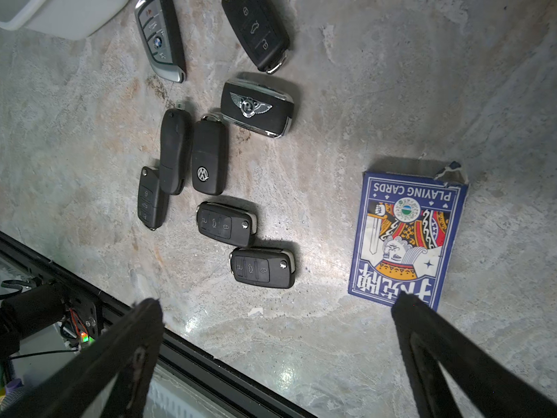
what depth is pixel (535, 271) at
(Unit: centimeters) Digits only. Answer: 15.2
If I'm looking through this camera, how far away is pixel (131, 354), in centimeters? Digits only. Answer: 7.2
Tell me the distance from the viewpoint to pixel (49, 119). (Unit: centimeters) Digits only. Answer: 32.7
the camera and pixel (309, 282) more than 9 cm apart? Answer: Yes.
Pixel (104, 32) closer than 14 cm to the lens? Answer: No.
